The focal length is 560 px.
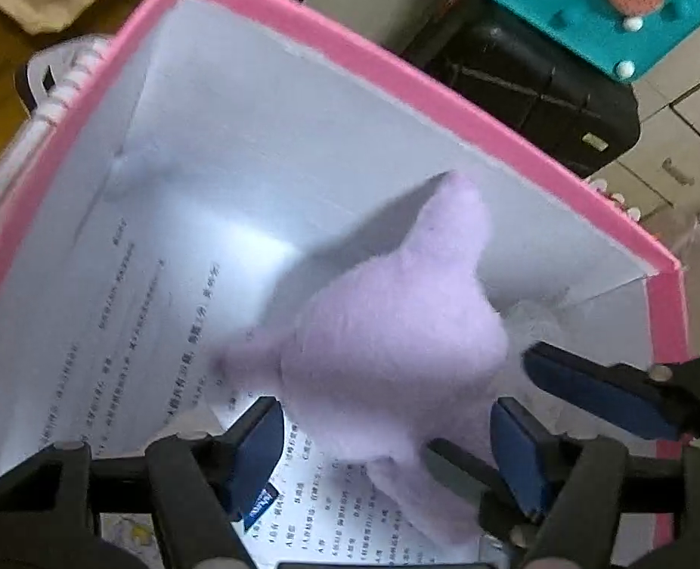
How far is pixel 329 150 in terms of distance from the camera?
0.601 ft

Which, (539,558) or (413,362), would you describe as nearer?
(539,558)

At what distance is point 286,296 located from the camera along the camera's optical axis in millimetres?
228

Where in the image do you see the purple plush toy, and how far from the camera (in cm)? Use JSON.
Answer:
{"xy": [399, 356], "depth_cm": 15.0}

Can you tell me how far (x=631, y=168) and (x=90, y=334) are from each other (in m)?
1.194

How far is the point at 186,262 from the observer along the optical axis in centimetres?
21.2

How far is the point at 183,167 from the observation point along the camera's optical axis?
8.07 inches

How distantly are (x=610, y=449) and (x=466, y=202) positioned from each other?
0.097 metres

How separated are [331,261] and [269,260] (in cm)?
2.7

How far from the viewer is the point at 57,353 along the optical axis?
175 mm

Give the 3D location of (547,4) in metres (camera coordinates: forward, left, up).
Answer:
(0.654, -0.259, 0.374)

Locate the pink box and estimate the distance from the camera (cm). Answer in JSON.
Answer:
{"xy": [301, 14], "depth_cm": 14.0}

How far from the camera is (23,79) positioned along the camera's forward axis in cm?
29.1

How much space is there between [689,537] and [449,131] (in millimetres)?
134

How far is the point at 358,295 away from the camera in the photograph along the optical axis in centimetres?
16.2

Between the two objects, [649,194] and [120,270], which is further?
[649,194]

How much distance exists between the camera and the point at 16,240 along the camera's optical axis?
0.303ft

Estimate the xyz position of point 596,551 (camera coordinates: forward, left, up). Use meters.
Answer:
(0.063, -0.032, -0.035)

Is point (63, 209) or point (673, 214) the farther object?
point (673, 214)
